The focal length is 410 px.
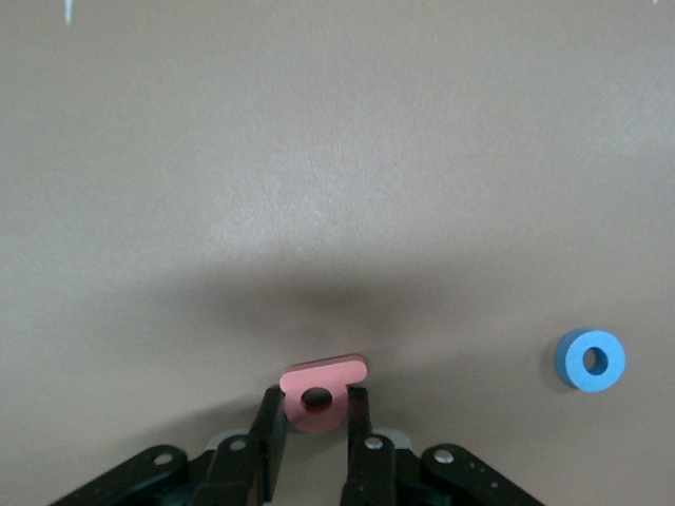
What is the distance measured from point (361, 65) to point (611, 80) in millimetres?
103

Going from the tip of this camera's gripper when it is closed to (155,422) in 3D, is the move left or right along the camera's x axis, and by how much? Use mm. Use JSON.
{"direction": "left", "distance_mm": 62}

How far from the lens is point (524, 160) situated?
0.16 meters

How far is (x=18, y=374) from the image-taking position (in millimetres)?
155

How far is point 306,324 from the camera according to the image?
16.1cm

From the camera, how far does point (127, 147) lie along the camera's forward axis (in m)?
0.15

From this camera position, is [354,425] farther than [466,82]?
No

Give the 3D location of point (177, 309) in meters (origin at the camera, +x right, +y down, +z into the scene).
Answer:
(-0.063, 0.020, 0.158)

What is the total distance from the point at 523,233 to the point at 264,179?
0.347 feet

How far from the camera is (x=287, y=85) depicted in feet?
0.52

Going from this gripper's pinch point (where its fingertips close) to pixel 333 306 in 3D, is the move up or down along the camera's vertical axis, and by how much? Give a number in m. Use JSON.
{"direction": "up", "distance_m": 0.043}

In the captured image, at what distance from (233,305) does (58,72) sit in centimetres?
11.0

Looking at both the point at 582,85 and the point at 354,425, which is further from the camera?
the point at 582,85

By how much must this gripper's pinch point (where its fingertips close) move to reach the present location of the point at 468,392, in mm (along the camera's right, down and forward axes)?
(62, -7, 1)

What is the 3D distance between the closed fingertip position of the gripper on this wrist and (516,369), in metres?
0.08

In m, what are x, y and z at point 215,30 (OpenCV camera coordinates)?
(-0.048, -0.087, 0.155)

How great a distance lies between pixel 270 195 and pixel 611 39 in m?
0.15

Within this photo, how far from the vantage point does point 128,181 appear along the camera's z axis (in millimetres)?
155

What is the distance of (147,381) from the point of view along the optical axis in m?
0.16

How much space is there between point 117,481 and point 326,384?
0.244 ft

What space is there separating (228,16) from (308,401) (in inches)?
5.98

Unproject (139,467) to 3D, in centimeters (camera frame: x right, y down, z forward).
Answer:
(-5.2, 5.5, 10.5)

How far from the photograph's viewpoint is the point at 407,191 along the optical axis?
0.16 metres

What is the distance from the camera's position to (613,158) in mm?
166
